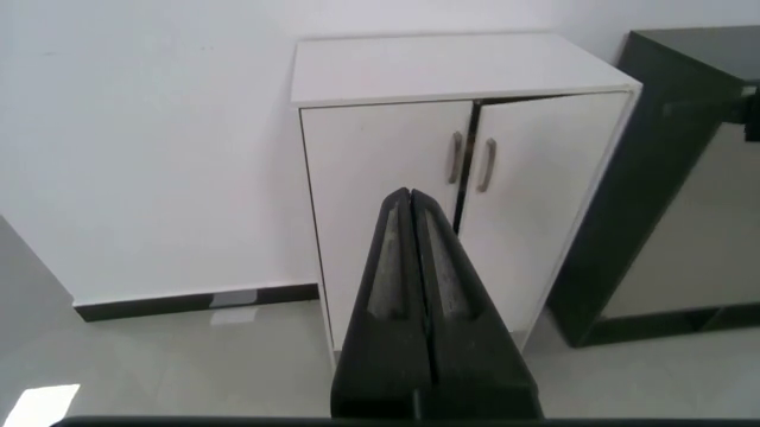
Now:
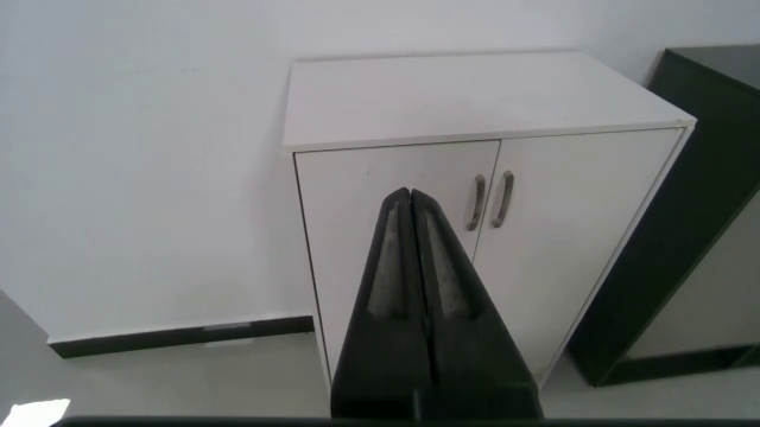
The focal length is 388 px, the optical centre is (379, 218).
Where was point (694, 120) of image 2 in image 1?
[639, 84]
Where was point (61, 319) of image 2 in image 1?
[85, 283]
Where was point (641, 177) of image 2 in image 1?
[601, 138]
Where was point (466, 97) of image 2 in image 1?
[448, 68]
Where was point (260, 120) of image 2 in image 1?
[269, 94]
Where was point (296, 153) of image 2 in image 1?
[302, 109]
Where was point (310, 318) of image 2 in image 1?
[315, 286]
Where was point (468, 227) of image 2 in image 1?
[449, 180]
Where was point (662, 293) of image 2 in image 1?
[630, 252]
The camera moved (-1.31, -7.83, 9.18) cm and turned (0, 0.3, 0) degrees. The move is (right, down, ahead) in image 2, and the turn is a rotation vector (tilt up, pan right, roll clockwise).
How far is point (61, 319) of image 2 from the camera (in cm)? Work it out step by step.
Match in image 1: (85, 283)
Lens distortion: small
Without the rotation = (85, 283) rotated by (0, -0.3, 0) degrees = (82, 283)
Parallax in y = 283 − 319 = -36 px
Pixels from centre = 283 − 218 = 65 px
Depth = (focal length × move down − pixels from centre × move ahead) / parallax = (388 × (-7.83) − 65 × 9.18) / (-36) = (-3038.04 − 596.7) / (-36) = -3634.74 / (-36) = 101.0 cm
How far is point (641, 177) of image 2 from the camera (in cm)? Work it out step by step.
Match in image 1: (601, 138)
Lens distortion: small
Without the rotation = (601, 138) rotated by (0, -0.3, 0) degrees = (598, 138)
Parallax in x = 598 − 641 = -43 px
Pixels from centre = 598 − 379 = 219 px
Depth = (focal length × move right − pixels from centre × move ahead) / parallax = (388 × (-1.31) − 219 × 9.18) / (-43) = (-508.28 − 2010.42) / (-43) = -2518.7 / (-43) = 58.6 cm
